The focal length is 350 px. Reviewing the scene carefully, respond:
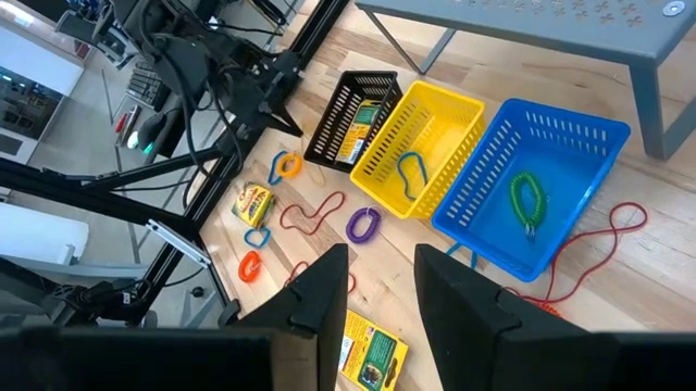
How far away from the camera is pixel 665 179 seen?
0.987ft

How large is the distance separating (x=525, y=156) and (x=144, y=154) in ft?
3.299

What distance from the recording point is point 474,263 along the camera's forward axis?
0.377m

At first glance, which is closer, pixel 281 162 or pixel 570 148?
pixel 570 148

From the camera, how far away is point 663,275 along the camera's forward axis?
281 mm

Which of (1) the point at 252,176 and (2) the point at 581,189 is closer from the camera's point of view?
(2) the point at 581,189

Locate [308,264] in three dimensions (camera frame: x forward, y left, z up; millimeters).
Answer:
(540, 62, -103)

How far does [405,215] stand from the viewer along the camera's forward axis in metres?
0.388

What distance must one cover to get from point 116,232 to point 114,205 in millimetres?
3611

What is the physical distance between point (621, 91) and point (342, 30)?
0.513 metres

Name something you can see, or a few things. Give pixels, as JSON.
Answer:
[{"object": "green coiled band", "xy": [526, 203]}]

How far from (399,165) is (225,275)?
15.94 inches

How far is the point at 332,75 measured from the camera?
675 mm

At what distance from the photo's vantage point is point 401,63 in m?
0.562

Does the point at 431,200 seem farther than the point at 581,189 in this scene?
Yes

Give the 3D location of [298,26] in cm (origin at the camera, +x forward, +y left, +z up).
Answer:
(81.4, 11.6, 39.5)

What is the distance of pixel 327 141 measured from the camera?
0.562 meters

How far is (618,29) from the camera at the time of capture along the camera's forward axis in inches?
8.51
